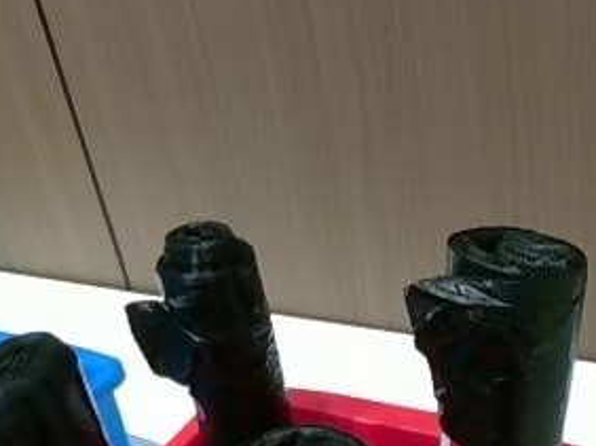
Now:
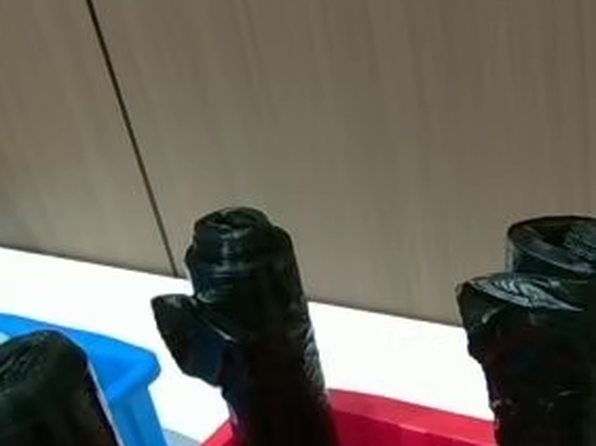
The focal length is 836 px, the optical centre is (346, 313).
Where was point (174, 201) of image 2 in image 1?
[128, 218]
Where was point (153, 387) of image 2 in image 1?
[117, 392]
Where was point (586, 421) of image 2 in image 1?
[518, 404]
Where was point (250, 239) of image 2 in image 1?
[217, 250]
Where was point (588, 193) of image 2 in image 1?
[518, 207]
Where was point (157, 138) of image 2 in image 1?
[112, 157]
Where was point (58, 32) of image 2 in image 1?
[13, 55]
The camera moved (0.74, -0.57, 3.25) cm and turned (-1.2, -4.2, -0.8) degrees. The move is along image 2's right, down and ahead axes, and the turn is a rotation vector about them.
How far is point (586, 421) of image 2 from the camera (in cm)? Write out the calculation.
Match in image 1: (518, 404)
Lens distortion: small
Corrected for the turn = (518, 404) rotated by (1.2, 4.2, 0.8) degrees = (581, 391)
Shift in y = 391 - 421 = -30 px
Pixels from centre = 391 - 313 = 78 px
Depth = (focal length * move down - pixels from centre * move ahead) / shift = (836 * (-0.57) - 78 * 3.25) / (-30) = (-476.52 - 253.5) / (-30) = -730.02 / (-30) = 24.3 cm
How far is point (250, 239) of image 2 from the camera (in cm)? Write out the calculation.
Match in image 1: (217, 250)
Lens distortion: small
Corrected for the turn = (217, 250) rotated by (1.2, 4.2, 0.8) degrees = (280, 232)
Shift in x = 280 - 250 = 30 px
Pixels from centre = 280 - 346 = -66 px
Depth = (focal length * move right - pixels from centre * move ahead) / shift = (836 * 0.74 - (-66) * 3.25) / 30 = (618.64 - (-214.5)) / 30 = 833.14 / 30 = 27.8 cm
